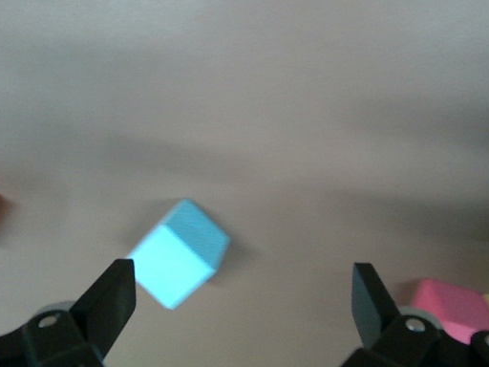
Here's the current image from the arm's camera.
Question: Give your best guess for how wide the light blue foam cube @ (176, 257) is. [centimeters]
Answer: Approx. 8.2 cm

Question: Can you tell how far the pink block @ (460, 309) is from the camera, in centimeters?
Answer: Approx. 31.9 cm

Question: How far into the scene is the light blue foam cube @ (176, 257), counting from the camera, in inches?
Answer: Approx. 12.3 in

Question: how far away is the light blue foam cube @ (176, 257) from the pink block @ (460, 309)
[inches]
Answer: Approx. 9.8 in

